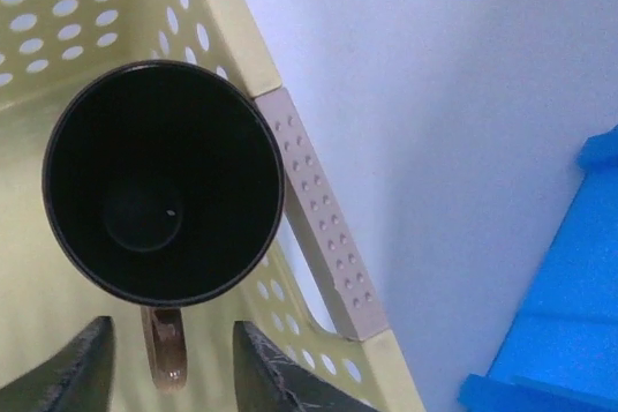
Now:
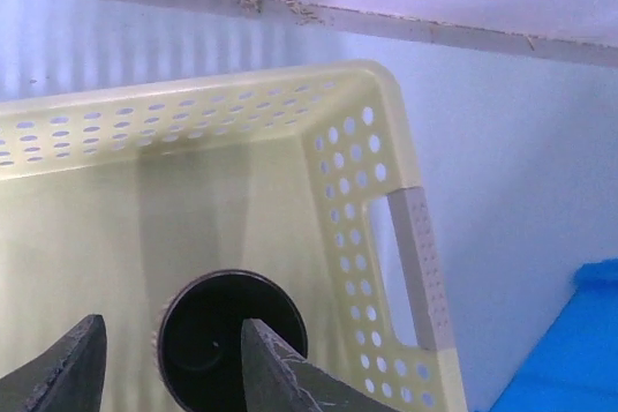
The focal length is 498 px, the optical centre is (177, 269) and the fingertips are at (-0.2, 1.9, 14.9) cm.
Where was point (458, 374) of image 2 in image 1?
[401, 362]
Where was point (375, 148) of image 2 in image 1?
[205, 44]
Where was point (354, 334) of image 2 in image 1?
[270, 318]
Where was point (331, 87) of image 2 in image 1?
out of view
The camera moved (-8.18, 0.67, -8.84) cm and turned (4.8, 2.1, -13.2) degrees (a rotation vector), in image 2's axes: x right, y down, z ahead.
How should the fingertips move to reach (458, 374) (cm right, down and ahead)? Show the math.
In image 1: (401, 362)
Lens distortion: small
Corrected for the turn = (401, 362) rotated by (-4.8, -2.1, 13.2) degrees = (353, 451)
Parallax in x = 353 - 458 = -105 px
Pixels from centre = 353 - 177 = 176 px
Depth = (focal length × move right - pixels from centre × move ahead) / parallax = (498 × (-8.18) - 176 × (-8.84)) / (-105) = (-4073.64 - (-1555.84)) / (-105) = -2517.8 / (-105) = 24.0 cm
Right of the camera = (x - centre x) × depth / focal length = (458 - 177) × 24.0 / 498 = 13.5 cm
Down from the camera = (y - centre y) × depth / focal length = (374 - 269) × 24.0 / 498 = 5.1 cm
Offset = (right, down, depth) - fingertips = (13.5, 5.1, 24.0) - (-0.2, 1.9, 14.9) = (13.7, 3.2, 9.1) cm
Is that point where the fingertips would close? no
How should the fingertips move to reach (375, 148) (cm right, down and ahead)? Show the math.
In image 1: (205, 44)
Lens distortion: small
Corrected for the turn = (205, 44) rotated by (-4.8, -2.1, 13.2) degrees = (230, 102)
Parallax in x = 230 - 375 = -145 px
Pixels from centre = 230 - 177 = 53 px
Depth = (focal length × move right - pixels from centre × move ahead) / parallax = (498 × (-8.18) - 53 × (-8.84)) / (-145) = (-4073.64 - (-468.52)) / (-145) = -3605.12 / (-145) = 24.9 cm
Right of the camera = (x - centre x) × depth / focal length = (375 - 177) × 24.9 / 498 = 9.9 cm
Down from the camera = (y - centre y) × depth / focal length = (148 - 269) × 24.9 / 498 = -6.0 cm
Offset = (right, down, depth) - fingertips = (9.9, -6.0, 24.9) - (-0.2, 1.9, 14.9) = (10.1, -7.9, 10.0) cm
Is that point where the fingertips would close? no
